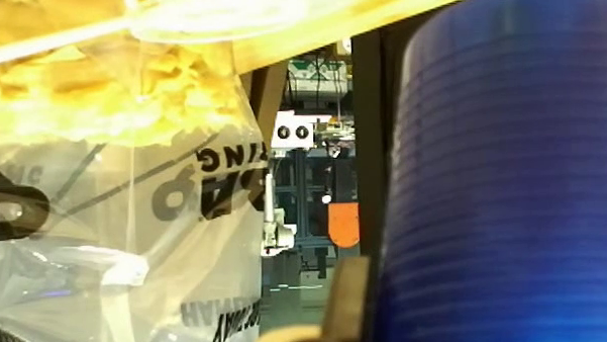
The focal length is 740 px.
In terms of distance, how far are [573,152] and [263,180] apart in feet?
1.798

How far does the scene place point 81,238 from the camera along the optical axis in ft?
1.852

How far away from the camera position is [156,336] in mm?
569

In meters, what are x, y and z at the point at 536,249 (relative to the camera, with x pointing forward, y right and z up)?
(0.121, 0.040, -0.013)

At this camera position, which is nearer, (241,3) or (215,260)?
(241,3)

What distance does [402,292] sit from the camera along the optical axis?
0.134 metres

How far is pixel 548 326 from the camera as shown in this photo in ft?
0.375

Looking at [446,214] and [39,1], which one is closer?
[446,214]

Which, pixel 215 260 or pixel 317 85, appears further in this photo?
pixel 317 85

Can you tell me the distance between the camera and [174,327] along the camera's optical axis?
58.3 cm

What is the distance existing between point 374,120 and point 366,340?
1.273m

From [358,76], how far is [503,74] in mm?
1306

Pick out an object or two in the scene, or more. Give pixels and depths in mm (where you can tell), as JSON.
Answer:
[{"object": "clear plastic bag", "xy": [97, 320]}, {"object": "blue cup", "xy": [560, 179], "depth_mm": 127}]

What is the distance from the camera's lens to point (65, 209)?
0.570 meters

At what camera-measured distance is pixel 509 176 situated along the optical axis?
13.0cm

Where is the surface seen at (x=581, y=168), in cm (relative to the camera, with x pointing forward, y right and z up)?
(12.7, 5.0, 0.1)

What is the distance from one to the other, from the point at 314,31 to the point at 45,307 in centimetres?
36.0

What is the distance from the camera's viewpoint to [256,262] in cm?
68.2
